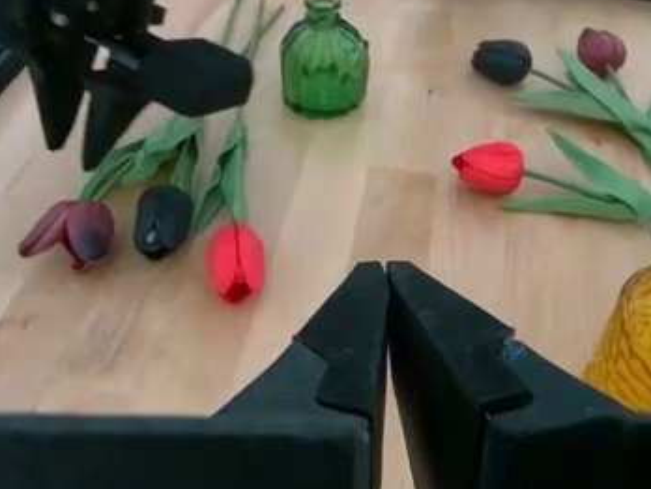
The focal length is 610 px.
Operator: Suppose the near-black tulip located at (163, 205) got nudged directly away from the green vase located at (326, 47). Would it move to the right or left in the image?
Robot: left
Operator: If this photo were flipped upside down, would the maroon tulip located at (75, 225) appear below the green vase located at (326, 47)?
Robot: no
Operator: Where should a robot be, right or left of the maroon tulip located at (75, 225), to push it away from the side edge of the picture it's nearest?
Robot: left
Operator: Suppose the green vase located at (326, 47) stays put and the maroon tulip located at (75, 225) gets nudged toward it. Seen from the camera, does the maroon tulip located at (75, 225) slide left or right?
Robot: right
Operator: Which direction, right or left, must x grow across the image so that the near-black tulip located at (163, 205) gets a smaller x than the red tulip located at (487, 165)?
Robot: right
